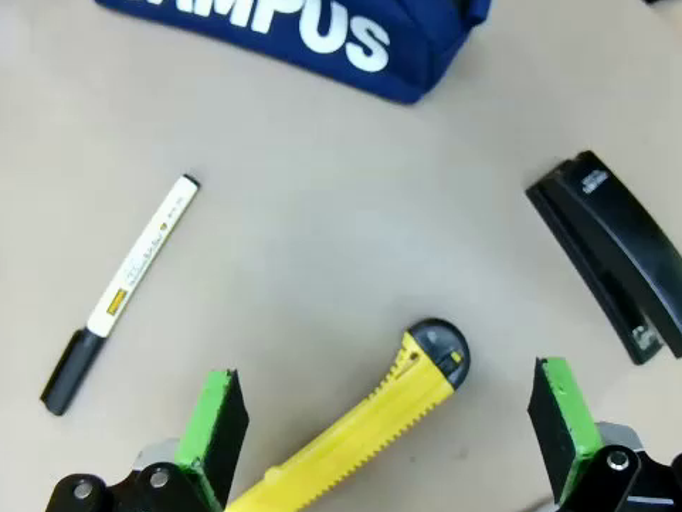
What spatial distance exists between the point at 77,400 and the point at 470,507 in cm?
20.7

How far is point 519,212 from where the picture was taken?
10.06 inches

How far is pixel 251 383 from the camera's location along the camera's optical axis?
0.781 feet

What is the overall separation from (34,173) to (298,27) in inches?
6.13

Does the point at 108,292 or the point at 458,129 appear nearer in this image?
the point at 108,292

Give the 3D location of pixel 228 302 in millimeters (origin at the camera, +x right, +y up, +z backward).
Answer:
(-53, -22, -241)

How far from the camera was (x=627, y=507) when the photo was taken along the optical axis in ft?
0.265

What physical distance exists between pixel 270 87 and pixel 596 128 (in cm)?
18.2

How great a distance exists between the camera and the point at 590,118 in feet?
0.867

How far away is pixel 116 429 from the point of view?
231 mm

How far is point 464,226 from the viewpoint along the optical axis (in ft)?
0.829

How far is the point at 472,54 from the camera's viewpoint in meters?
0.261

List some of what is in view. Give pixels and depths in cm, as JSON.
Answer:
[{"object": "yellow knife", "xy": [356, 441], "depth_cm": 23.2}]

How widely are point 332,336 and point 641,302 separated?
0.151m

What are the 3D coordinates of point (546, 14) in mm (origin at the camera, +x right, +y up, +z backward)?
(122, 143, -268)

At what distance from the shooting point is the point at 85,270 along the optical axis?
23.6cm
